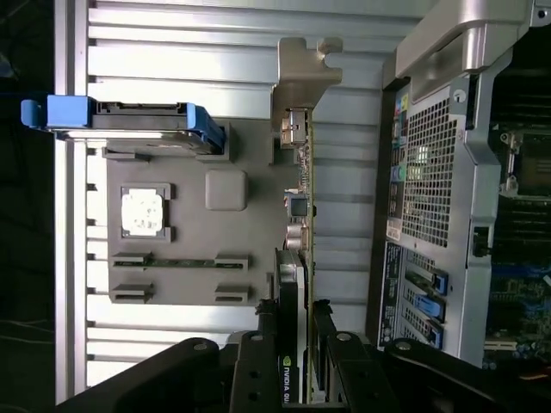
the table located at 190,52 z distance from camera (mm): 371
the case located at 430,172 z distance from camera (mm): 274
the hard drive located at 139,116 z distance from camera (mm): 224
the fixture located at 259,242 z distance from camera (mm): 383
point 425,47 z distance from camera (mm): 260
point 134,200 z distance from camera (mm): 362
